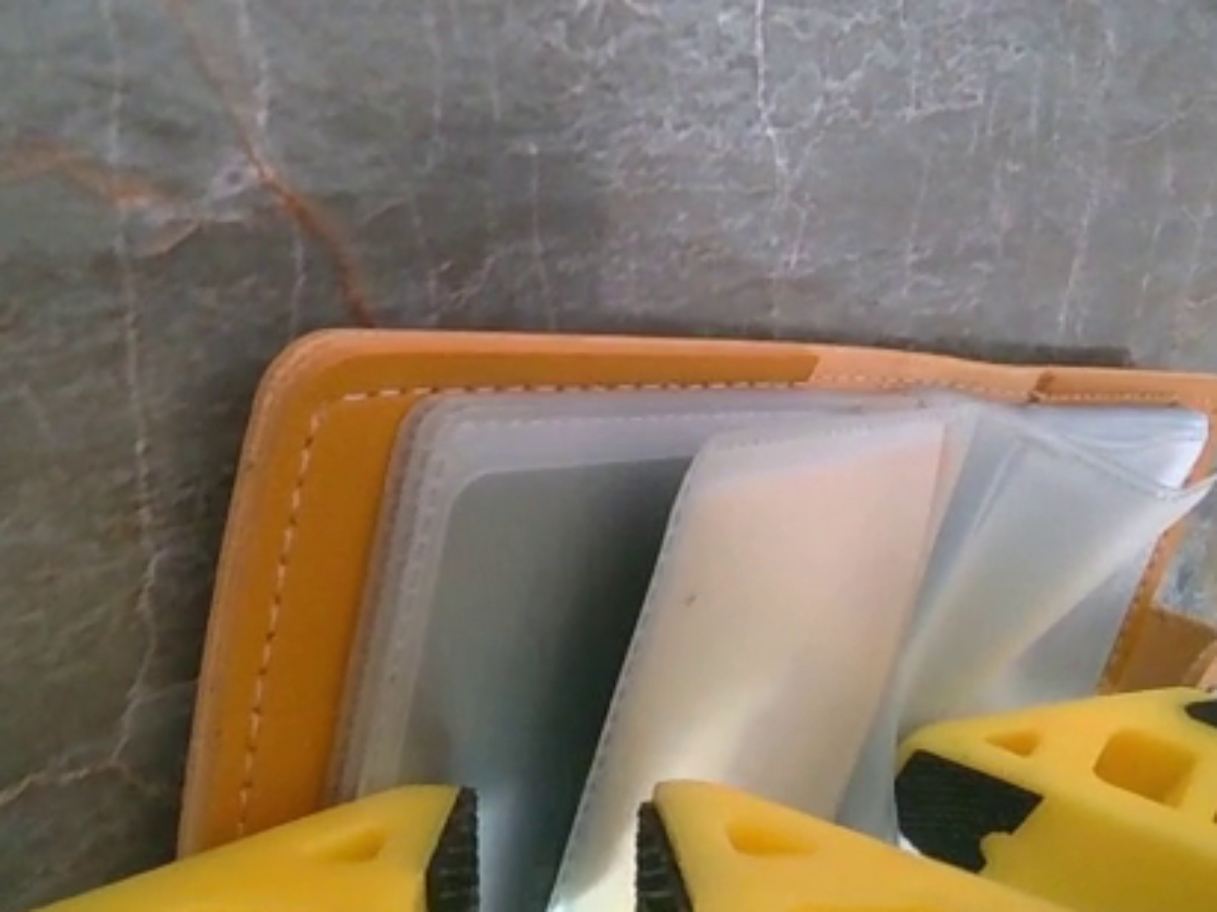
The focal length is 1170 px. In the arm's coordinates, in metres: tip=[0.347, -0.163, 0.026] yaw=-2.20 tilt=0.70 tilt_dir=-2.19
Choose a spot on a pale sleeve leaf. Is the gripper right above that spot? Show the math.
Pale sleeve leaf: pixel (774, 608)
Going straight down, the gripper lands at: (502, 790)
Error right in the image: about 0.031 m
Error up in the image: about 0.004 m
Image right, in the arm's axes = (cos(yaw), sin(yaw)) = (cos(-2.20), sin(-2.20)) = (-0.589, -0.808)
Image up, in the arm's axes = (-sin(yaw), cos(yaw)) = (0.808, -0.589)
Move = error right * image right + error up * image up = 0.031 * (-0.589, -0.808) + 0.004 * (0.808, -0.589) = (-0.015, -0.027) m
Target = tip + move = (0.347, -0.163) + (-0.015, -0.027) = (0.332, -0.190) m
Length of the move = sqrt((-0.015)^2 + (-0.027)^2) = 0.031 m
Lined up (within 0.02 m)? 0.031 >= 0.02, so no
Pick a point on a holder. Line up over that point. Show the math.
Holder: pixel (291, 578)
Going straight down, the gripper lands at: (502, 790)
Error right in the image: about -0.016 m
Error up in the image: about 0.027 m
Image right, in the arm's axes = (cos(yaw), sin(yaw)) = (cos(-2.20), sin(-2.20)) = (-0.589, -0.808)
Image up, in the arm's axes = (-sin(yaw), cos(yaw)) = (0.808, -0.589)
Move = error right * image right + error up * image up = -0.016 * (-0.589, -0.808) + 0.027 * (0.808, -0.589) = (0.031, -0.003) m
Target = tip + move = (0.347, -0.163) + (0.031, -0.003) = (0.378, -0.166) m
Length of the move = sqrt(0.031^2 + (-0.003)^2) = 0.031 m
Lined up to begin with (within 0.02 m)? 0.031 >= 0.02, so no
